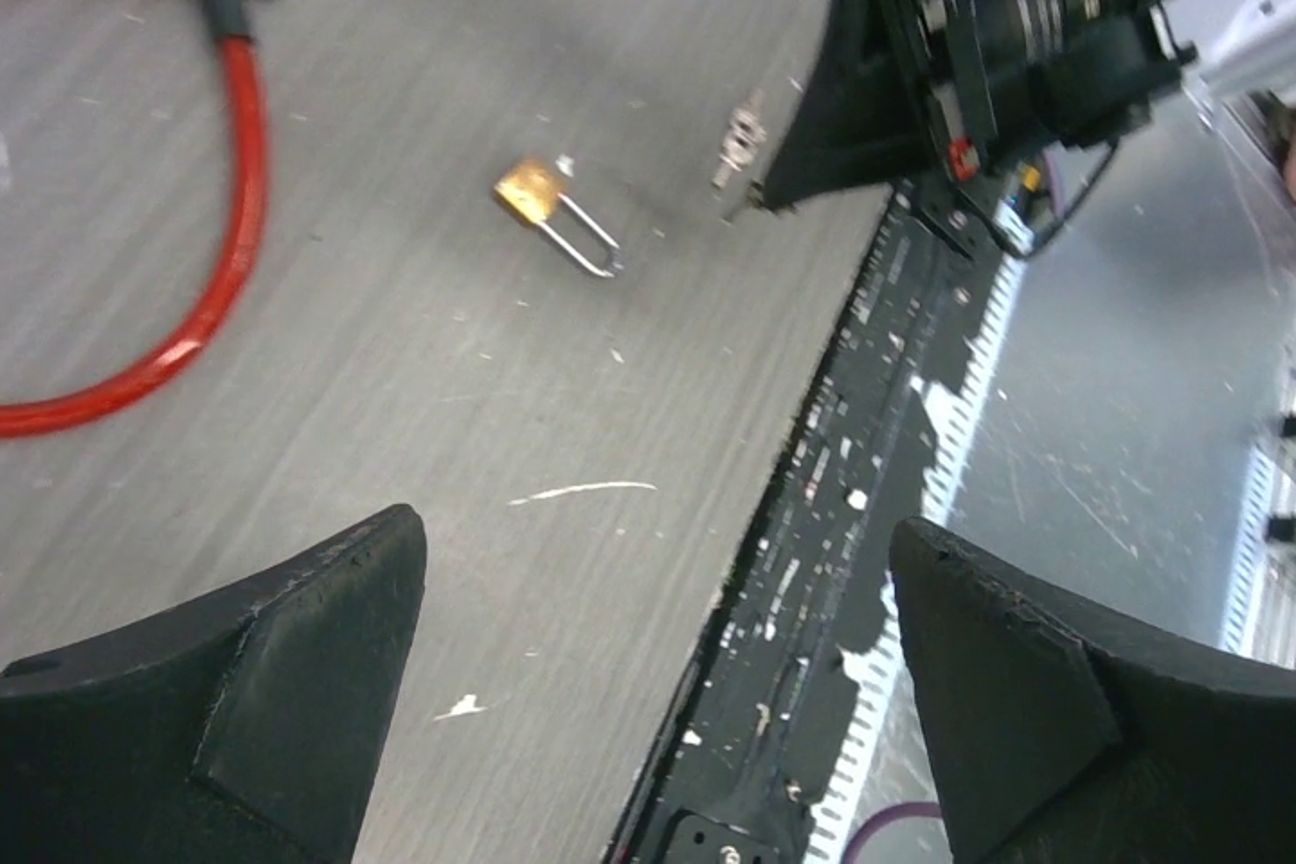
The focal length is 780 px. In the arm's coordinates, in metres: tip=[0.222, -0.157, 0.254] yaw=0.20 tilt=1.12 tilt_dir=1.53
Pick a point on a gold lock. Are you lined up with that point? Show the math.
Gold lock: pixel (530, 188)
Going straight down, the gripper lands at: (427, 563)
Offset right in the image ≈ 0.037 m
Offset up in the image ≈ 0.187 m
Image right, in the arm's axes = (cos(yaw), sin(yaw)) = (cos(0.20), sin(0.20)) = (0.980, 0.199)
Image up, in the arm's axes = (-sin(yaw), cos(yaw)) = (-0.199, 0.980)
Move = offset right × image right + offset up × image up = 0.037 × (0.980, 0.199) + 0.187 × (-0.199, 0.980) = (-0.001, 0.191) m
Target = tip + move = (0.222, -0.157) + (-0.001, 0.191) = (0.221, 0.034) m
Distance to move = √((-0.001)² + 0.191²) = 0.191 m
Lined up (within 0.02 m)? 0.191 ≥ 0.02, so no
